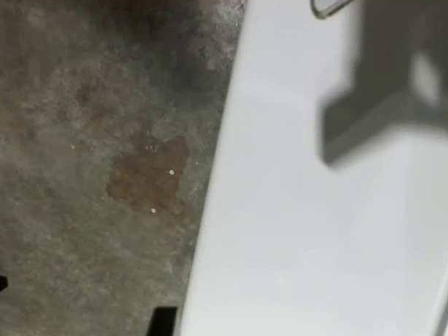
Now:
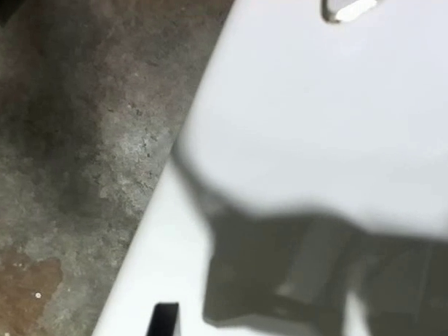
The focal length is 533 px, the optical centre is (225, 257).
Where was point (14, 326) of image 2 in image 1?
[157, 202]
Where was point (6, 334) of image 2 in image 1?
[152, 209]
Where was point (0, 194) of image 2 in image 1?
[119, 85]
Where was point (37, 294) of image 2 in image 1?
[170, 171]
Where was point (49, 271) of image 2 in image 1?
[176, 149]
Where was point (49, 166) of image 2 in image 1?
[156, 49]
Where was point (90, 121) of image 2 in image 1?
out of view
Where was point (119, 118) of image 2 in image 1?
out of view
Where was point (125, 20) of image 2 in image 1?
out of view
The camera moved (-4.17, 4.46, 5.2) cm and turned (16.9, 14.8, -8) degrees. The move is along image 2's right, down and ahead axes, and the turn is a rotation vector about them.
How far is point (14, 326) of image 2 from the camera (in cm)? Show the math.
Match in image 1: (157, 202)
Lens distortion: small
Without the rotation = (157, 202) rotated by (-16.9, -14.8, 8) degrees = (4, 343)
Disparity in y = 343 - 326 = 17 px
Pixels from centre = 343 - 257 = 86 px
Depth = (focal length * move down - pixels from centre * move ahead) / disparity = (533 * 4.46 - 86 * 5.2) / 17 = (2377.18 - 447.2) / 17 = 1929.98 / 17 = 113.5 cm
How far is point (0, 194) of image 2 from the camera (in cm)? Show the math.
Match in image 1: (119, 85)
Lens distortion: small
Without the rotation = (119, 85) rotated by (-16.9, -14.8, 8) degrees = (-10, 218)
Disparity in y = 218 - 194 = 24 px
Pixels from centre = 218 - 257 = -39 px
Depth = (focal length * move down - pixels from centre * move ahead) / disparity = (533 * 4.46 - (-39) * 5.2) / 24 = (2377.18 - (-202.8)) / 24 = 2579.98 / 24 = 107.5 cm
